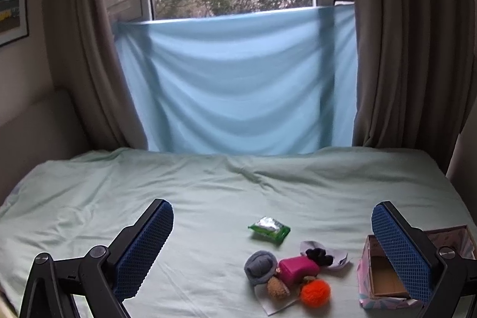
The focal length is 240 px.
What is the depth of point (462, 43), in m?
0.709
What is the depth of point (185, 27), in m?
1.016
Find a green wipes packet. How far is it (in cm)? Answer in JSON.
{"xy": [265, 226], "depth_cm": 65.7}
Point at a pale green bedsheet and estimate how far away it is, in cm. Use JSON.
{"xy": [195, 308], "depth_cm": 45.6}
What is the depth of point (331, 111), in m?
1.165
